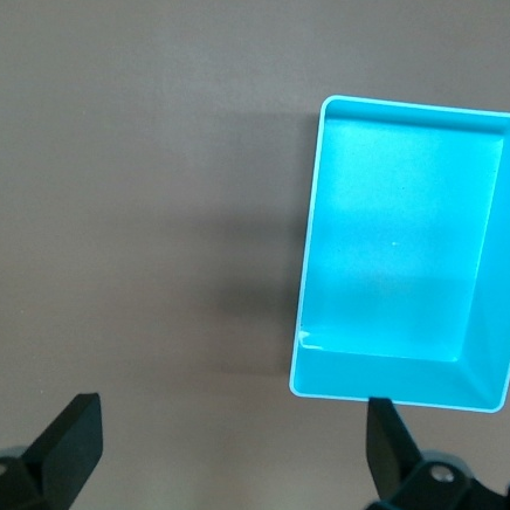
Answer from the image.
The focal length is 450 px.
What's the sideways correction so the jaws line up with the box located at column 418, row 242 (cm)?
20.0 cm to the right

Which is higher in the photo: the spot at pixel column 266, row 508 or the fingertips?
the fingertips

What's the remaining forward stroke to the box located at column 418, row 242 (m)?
0.400 m

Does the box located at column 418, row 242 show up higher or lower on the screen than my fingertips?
higher

